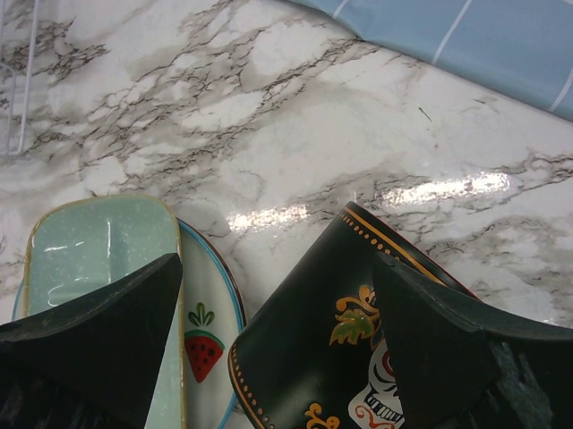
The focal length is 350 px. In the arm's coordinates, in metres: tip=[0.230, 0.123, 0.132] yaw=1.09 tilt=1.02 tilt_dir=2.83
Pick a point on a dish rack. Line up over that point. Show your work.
Dish rack: at (11, 149)
Spot straight below the gripper: (297, 262)
Offset right in the picture: about -0.306 m
Offset up in the picture: about 0.113 m
Picture right, in the arm's axes = (cos(yaw), sin(yaw)) = (cos(1.09), sin(1.09)) = (0.462, 0.887)
Picture up, in the arm's axes = (-sin(yaw), cos(yaw)) = (-0.887, 0.462)
Move = offset right * picture right + offset up * picture up = -0.306 * (0.462, 0.887) + 0.113 * (-0.887, 0.462) = (-0.242, -0.219) m
New position = tip + move = (0.230, 0.123) + (-0.242, -0.219) = (-0.012, -0.096) m
Length of the move = sqrt((-0.242)^2 + (-0.219)^2) = 0.326 m
Lined up already (within 0.02 m)? 0.326 >= 0.02, so no
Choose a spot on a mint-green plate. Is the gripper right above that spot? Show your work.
Mint-green plate: at (88, 243)
Spot straight below the gripper: (297, 262)
Offset right in the picture: about -0.177 m
Offset up in the picture: about 0.016 m
Picture right, in the arm's axes = (cos(yaw), sin(yaw)) = (cos(1.09), sin(1.09)) = (0.462, 0.887)
Picture up, in the arm's axes = (-sin(yaw), cos(yaw)) = (-0.887, 0.462)
Move = offset right * picture right + offset up * picture up = -0.177 * (0.462, 0.887) + 0.016 * (-0.887, 0.462) = (-0.096, -0.150) m
New position = tip + move = (0.230, 0.123) + (-0.096, -0.150) = (0.134, -0.027) m
Length of the move = sqrt((-0.096)^2 + (-0.150)^2) = 0.178 m
Lined up (within 0.02 m)? 0.178 >= 0.02, so no
